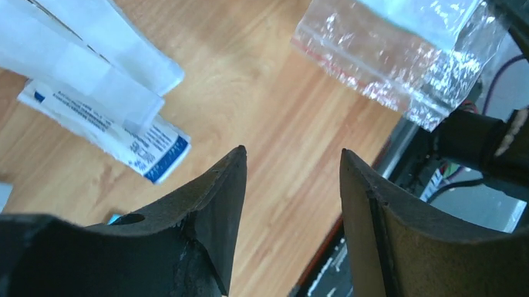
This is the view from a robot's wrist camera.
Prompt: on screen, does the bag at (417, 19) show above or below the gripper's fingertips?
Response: Above

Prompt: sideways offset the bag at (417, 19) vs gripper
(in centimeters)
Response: Right by 5.6 cm

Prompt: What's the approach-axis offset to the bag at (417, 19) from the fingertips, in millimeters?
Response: Around 47 mm

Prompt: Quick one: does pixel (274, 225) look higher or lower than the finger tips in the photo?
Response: Lower

